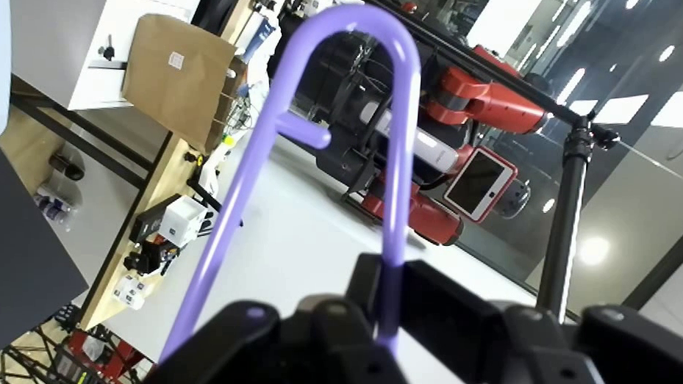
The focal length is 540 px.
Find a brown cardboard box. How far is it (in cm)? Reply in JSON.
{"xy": [179, 87], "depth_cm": 138.1}
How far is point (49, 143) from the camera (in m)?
2.270
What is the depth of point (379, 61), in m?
2.193
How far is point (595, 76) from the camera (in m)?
4.322
